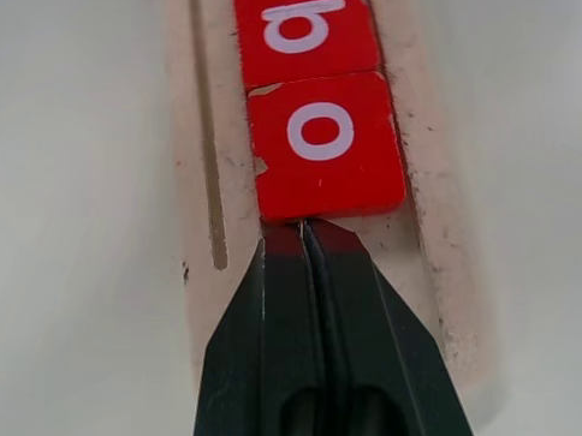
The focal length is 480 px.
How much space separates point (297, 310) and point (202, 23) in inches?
3.33

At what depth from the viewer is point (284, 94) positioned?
0.331 feet

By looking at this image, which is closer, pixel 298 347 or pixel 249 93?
pixel 298 347

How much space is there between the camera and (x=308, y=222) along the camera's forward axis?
0.095 meters

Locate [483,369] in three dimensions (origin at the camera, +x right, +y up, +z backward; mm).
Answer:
(40, -31, -99)

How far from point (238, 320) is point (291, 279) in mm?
10

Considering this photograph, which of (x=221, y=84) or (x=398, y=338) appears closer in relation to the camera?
(x=398, y=338)

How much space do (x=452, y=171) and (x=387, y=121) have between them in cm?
2.2

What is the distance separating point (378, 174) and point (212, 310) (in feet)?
0.156

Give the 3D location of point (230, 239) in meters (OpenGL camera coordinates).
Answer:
(-0.014, -0.005, -0.107)

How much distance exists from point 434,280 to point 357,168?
2.9 centimetres

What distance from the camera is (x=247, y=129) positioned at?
4.22 inches

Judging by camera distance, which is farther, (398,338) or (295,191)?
(295,191)

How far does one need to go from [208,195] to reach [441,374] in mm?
66

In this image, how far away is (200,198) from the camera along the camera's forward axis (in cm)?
11.1

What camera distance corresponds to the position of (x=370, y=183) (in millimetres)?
96

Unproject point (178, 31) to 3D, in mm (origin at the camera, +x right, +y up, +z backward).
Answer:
(-30, 49, -122)

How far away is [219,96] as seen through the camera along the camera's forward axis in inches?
4.41

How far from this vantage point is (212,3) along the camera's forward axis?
0.119m

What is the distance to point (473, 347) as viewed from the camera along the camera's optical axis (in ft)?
0.322

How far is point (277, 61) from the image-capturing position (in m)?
0.103
